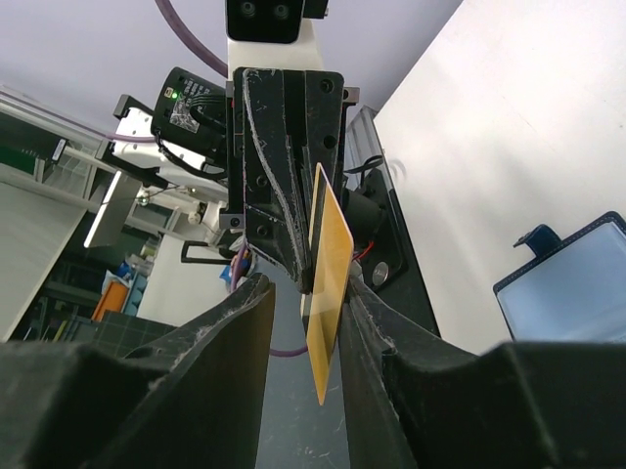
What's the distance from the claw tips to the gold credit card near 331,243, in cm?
2.5 centimetres
